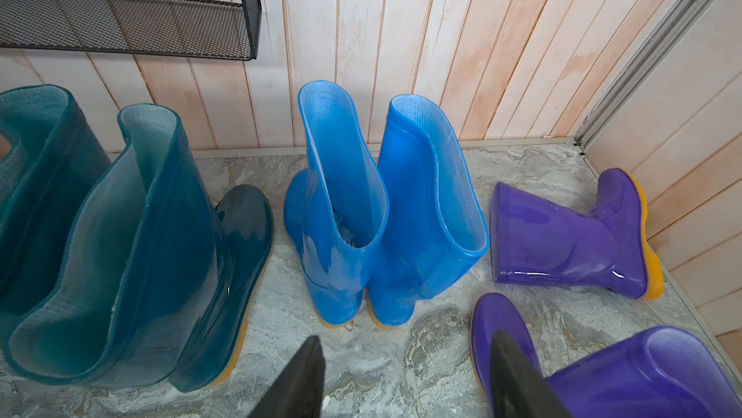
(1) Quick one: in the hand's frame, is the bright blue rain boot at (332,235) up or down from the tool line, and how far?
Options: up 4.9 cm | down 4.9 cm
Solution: down 4.9 cm
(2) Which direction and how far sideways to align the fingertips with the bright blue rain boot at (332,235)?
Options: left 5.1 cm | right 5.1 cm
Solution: left 5.1 cm
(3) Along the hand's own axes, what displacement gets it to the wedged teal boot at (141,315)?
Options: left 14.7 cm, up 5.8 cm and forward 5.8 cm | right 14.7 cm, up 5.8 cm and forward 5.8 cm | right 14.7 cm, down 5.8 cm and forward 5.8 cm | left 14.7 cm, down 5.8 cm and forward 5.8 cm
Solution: left 14.7 cm, down 5.8 cm and forward 5.8 cm
